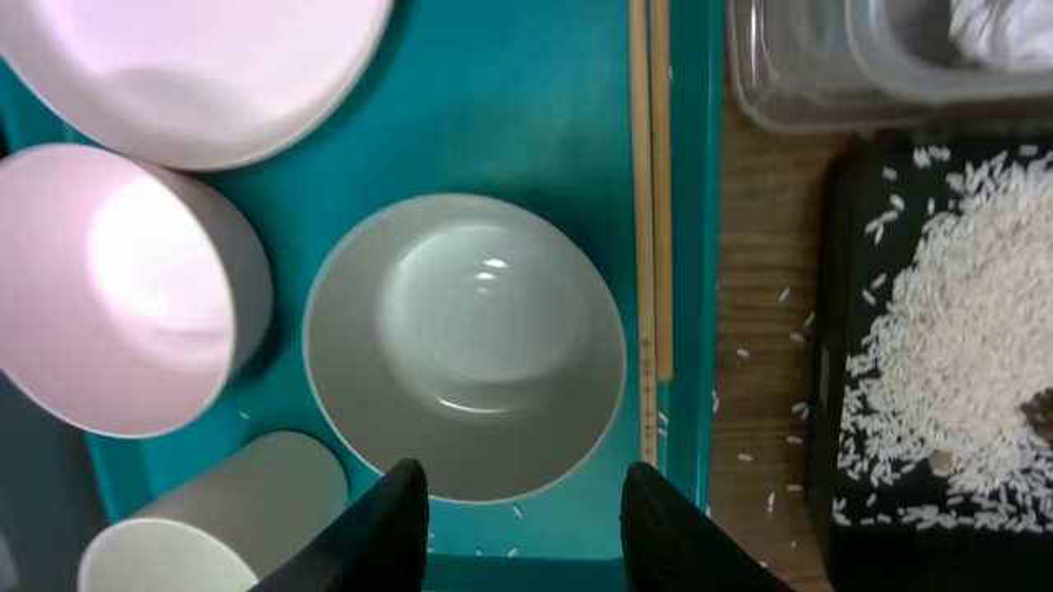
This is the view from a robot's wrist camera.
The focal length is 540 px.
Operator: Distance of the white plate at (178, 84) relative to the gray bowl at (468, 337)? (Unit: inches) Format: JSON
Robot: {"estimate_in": 6.5}
